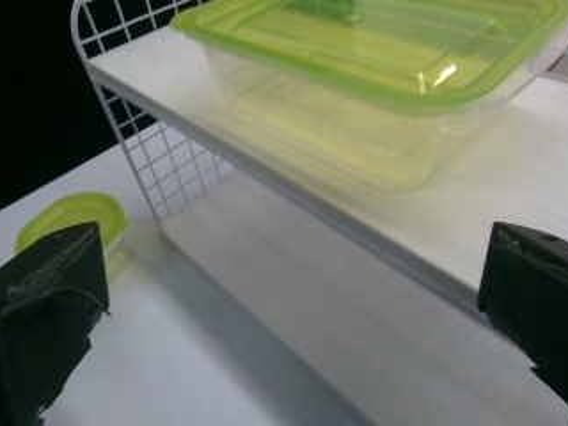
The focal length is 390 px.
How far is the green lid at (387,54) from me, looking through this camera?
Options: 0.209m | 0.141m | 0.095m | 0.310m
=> 0.209m
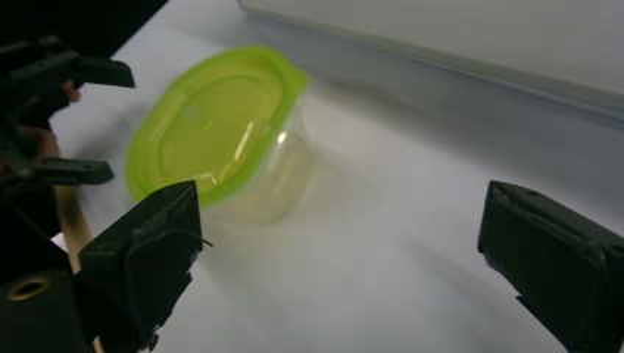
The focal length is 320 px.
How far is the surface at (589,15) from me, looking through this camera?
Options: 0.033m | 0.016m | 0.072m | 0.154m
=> 0.154m
